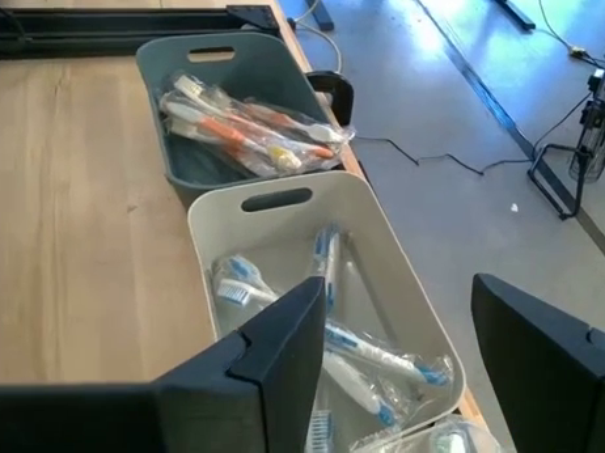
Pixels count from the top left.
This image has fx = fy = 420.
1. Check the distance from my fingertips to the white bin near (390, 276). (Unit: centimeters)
21.7 cm
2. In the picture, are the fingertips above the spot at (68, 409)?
yes
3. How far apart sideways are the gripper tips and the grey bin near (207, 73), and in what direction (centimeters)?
left 17.8 cm
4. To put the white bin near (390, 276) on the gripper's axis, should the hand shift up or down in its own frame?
down
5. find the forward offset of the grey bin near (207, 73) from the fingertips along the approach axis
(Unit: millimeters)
372 mm
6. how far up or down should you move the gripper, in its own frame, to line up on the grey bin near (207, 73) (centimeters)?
up 4.1 cm
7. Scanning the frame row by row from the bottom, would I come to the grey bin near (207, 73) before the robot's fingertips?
no
